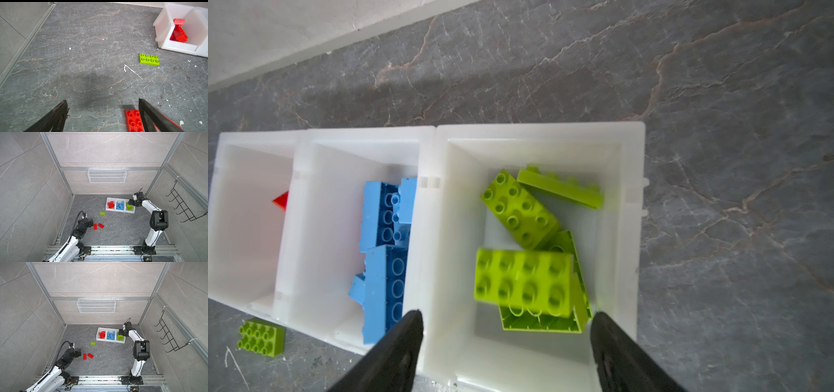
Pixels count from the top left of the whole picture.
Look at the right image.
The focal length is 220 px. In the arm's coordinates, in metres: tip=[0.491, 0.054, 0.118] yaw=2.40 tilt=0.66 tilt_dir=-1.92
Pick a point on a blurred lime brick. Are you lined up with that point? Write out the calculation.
Blurred lime brick: at (522, 285)
Where the gripper would land if lowered straight down: (525, 293)
Error right in the image ~ -0.001 m
Error up in the image ~ 0.004 m
Image right, in the arm's axes = (cos(yaw), sin(yaw)) = (cos(2.40), sin(2.40)) = (-0.737, 0.675)
Image up, in the arm's axes = (-sin(yaw), cos(yaw)) = (-0.675, -0.737)
Move = error right * image right + error up * image up = -0.001 * (-0.737, 0.675) + 0.004 * (-0.675, -0.737) = (-0.002, -0.004) m
Goal = tip + move = (0.491, 0.054) + (-0.002, -0.004) = (0.489, 0.050) m
Length of the move = sqrt((-0.002)**2 + (-0.004)**2) = 0.004 m
Lined up (within 0.02 m)? 0.004 < 0.02, so yes
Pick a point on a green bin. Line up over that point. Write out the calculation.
Green bin: at (631, 237)
Where the gripper would land if lowered straight down: (525, 293)
Error right in the image ~ 0.057 m
Error up in the image ~ 0.033 m
Image right, in the arm's axes = (cos(yaw), sin(yaw)) = (cos(2.40), sin(2.40)) = (-0.737, 0.675)
Image up, in the arm's axes = (-sin(yaw), cos(yaw)) = (-0.675, -0.737)
Move = error right * image right + error up * image up = 0.057 * (-0.737, 0.675) + 0.033 * (-0.675, -0.737) = (-0.064, 0.014) m
Goal = tip + move = (0.491, 0.054) + (-0.064, 0.014) = (0.427, 0.068) m
Length of the move = sqrt((-0.064)**2 + 0.014**2) = 0.066 m
Lined up before the move (within 0.02 m)? 0.066 >= 0.02, so no
